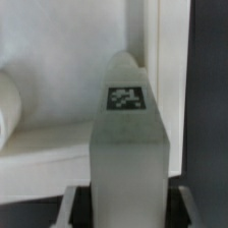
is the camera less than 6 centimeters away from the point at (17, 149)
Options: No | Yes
No
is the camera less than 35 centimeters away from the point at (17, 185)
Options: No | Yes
Yes
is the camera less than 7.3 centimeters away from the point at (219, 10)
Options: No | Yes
No
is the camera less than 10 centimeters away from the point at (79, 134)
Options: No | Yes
No
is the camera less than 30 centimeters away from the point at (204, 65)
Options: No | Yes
Yes
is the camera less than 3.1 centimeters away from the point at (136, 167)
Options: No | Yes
No
